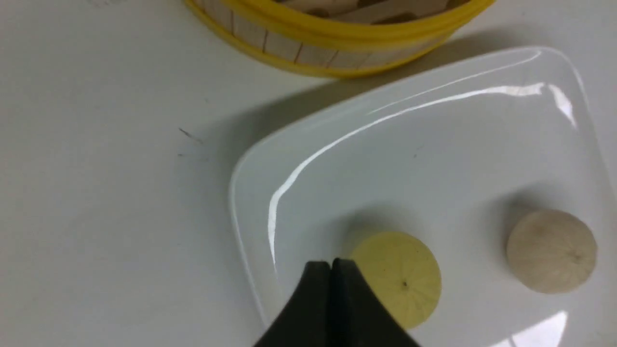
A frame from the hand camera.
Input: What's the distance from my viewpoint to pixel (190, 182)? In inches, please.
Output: Approximately 10.1 inches
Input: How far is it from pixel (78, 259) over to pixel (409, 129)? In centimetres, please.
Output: Approximately 20.8 centimetres
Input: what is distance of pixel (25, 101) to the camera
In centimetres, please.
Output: Approximately 24.1 centimetres
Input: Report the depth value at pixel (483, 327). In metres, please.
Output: Approximately 0.280 metres
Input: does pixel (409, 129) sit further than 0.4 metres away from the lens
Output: No
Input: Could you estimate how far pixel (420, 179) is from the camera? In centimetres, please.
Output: Approximately 27.4 centimetres
